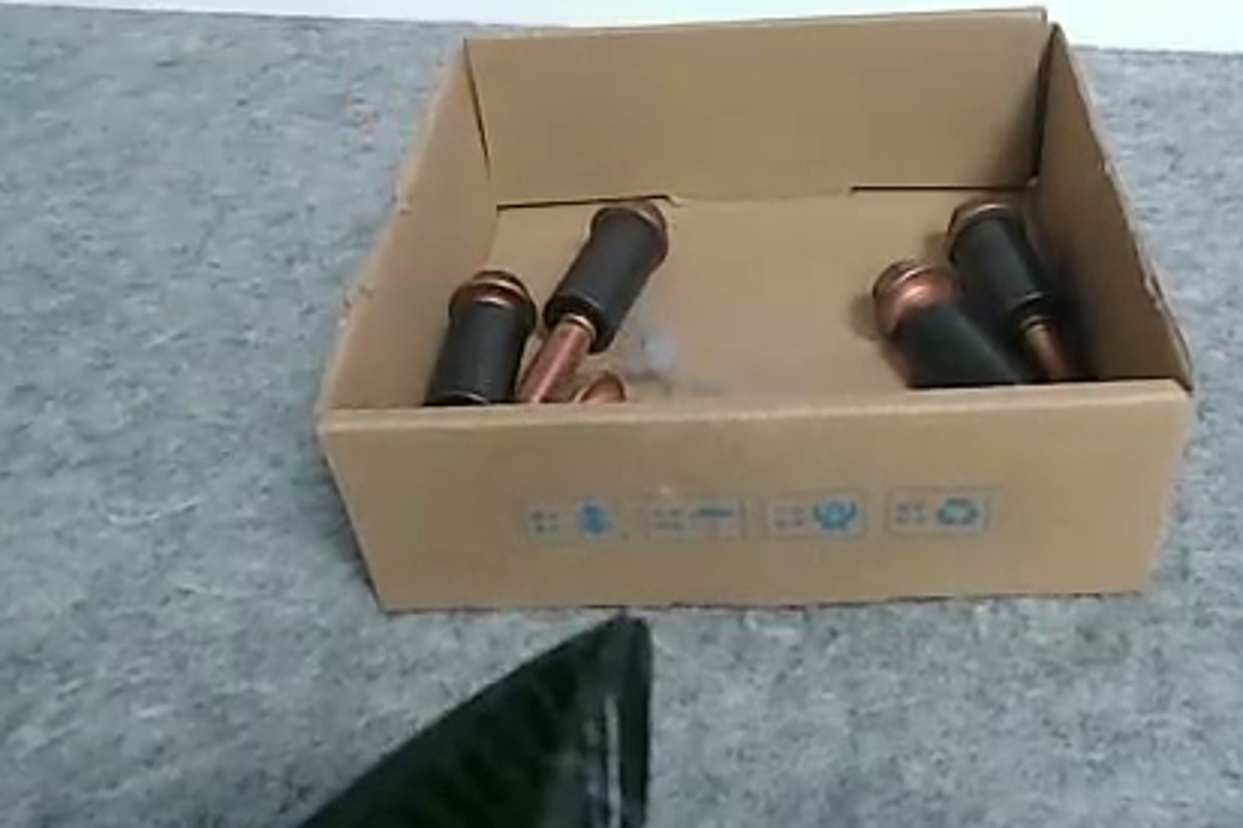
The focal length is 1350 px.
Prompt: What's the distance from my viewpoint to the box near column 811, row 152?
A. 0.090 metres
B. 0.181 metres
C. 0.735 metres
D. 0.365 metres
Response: D.

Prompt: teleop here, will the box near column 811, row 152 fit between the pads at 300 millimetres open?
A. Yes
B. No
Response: A.

